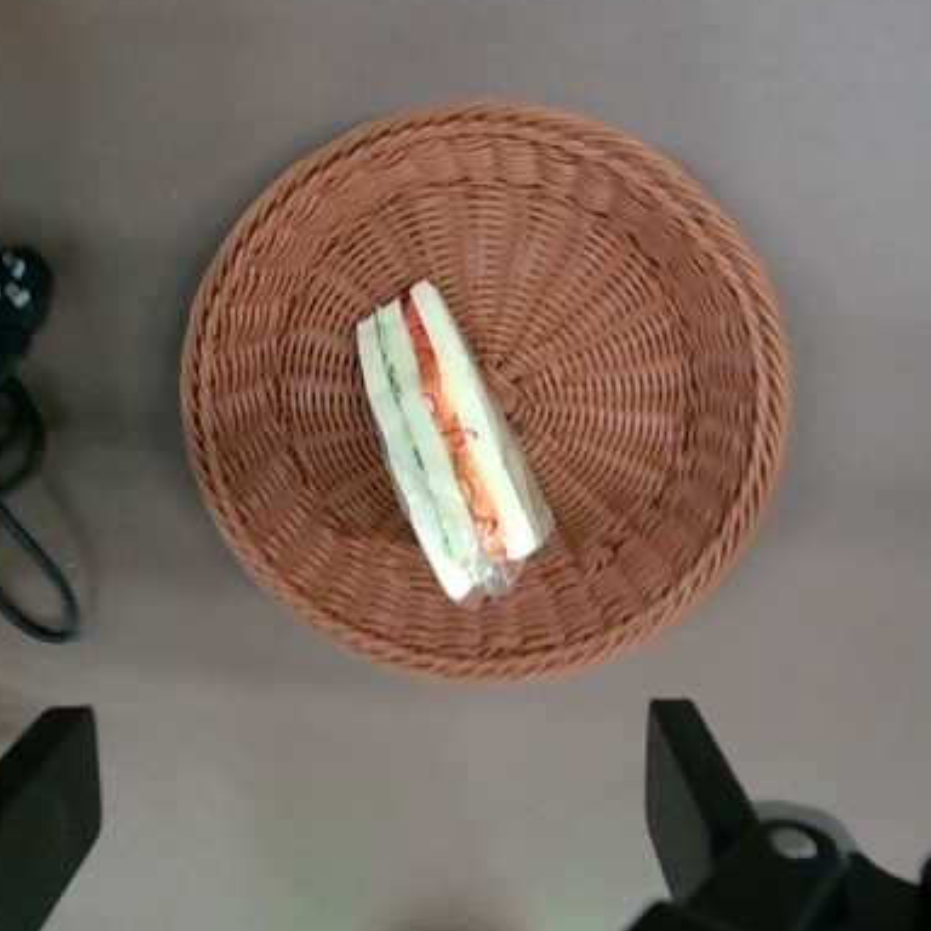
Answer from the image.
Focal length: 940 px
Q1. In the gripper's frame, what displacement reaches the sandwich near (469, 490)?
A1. Right: 0.1 inches, then down: 1.0 inches, then forward: 9.7 inches

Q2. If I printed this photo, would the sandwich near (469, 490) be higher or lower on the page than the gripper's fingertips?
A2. Higher

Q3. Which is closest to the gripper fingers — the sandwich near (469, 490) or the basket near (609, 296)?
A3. The sandwich

